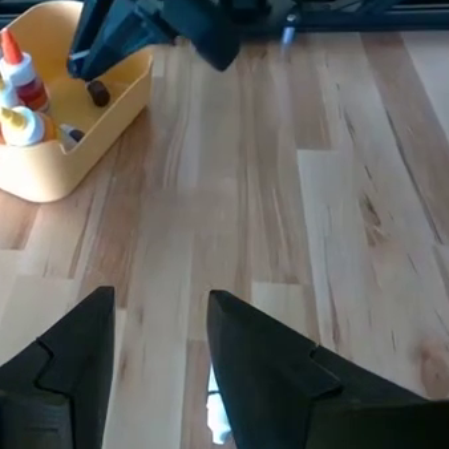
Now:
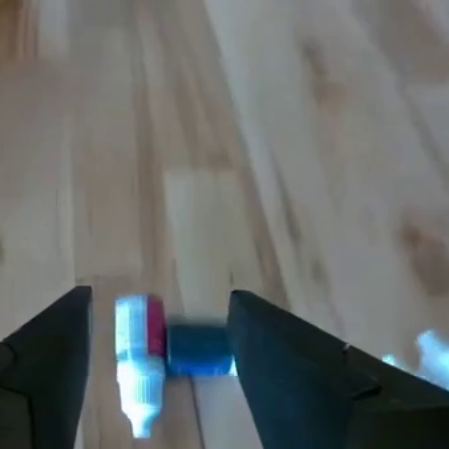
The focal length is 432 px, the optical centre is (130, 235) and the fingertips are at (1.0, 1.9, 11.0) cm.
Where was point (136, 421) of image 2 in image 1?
[215, 433]
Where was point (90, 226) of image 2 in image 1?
[199, 309]
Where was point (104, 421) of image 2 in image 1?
[194, 434]
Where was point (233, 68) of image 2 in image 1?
[309, 211]
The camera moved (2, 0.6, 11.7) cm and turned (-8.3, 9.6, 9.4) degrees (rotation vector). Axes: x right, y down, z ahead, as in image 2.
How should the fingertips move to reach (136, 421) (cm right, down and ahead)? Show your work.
Same point in image 1: (215, 433)
Lens distortion: small
With the camera's turn undone = (215, 433) rotated by (8.3, -9.6, -9.4) degrees = (163, 349)
Disparity in y = 349 − 421 = -72 px
Pixels from centre = 349 − 235 = 114 px
Depth = (focal length × move down − pixels from centre × move ahead) / disparity = (432 × 0.6 − 114 × 11.7) / (-72) = (259.2 − 1333.8) / (-72) = -1074.6 / (-72) = 14.9 cm
Right of the camera = (x − centre x) × depth / focal length = (136 − 130) × 14.9 / 432 = 0.2 cm
Down from the camera = (y − centre y) × depth / focal length = (421 − 235) × 14.9 / 432 = 6.4 cm
From the fingertips = (right, down, depth) − fingertips = (0.2, 6.4, 14.9) − (1.0, 1.9, 11.0) = (-0.8, 4.5, 3.9) cm
Would closing now pinch that exact spot? no
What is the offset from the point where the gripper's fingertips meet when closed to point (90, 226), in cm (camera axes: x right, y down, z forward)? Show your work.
Same point in image 1: (199, 309)
Lens distortion: small
With the camera's turn undone = (199, 309) rotated by (8.3, -9.6, -9.4) degrees = (132, 239)
Disparity in x = 132 − 90 = 42 px
Pixels from centre = 132 − 130 = 2 px
Depth = (focal length × move right − pixels from centre × move ahead) / disparity = (432 × 2 − 2 × 11.7) / 42 = (864 − 23.4) / 42 = 840.6 / 42 = 20.0 cm
Right of the camera = (x − centre x) × depth / focal length = (90 − 130) × 20.0 / 432 = -1.9 cm
Down from the camera = (y − centre y) × depth / focal length = (226 − 235) × 20.0 / 432 = -0.4 cm
From the fingertips = (right, down, depth) − fingertips = (-1.9, -0.4, 20.0) − (1.0, 1.9, 11.0) = (-2.9, -2.3, 9.0) cm
Would closing now pinch that exact spot? no
